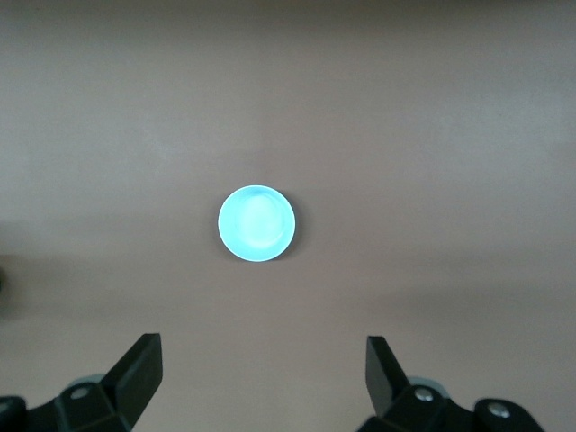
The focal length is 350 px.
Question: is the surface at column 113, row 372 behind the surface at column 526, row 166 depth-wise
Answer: no

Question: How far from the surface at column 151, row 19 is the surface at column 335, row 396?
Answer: Looks like 709mm.

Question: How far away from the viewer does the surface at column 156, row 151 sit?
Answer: That's 584mm.

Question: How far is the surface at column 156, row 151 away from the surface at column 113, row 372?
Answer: Approximately 521mm.

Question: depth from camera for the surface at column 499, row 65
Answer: The depth is 547mm.

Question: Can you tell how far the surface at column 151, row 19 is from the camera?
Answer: Around 564mm.

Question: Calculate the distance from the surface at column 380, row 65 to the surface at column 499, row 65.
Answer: Around 189mm.

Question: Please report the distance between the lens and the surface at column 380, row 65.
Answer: About 555mm from the camera.

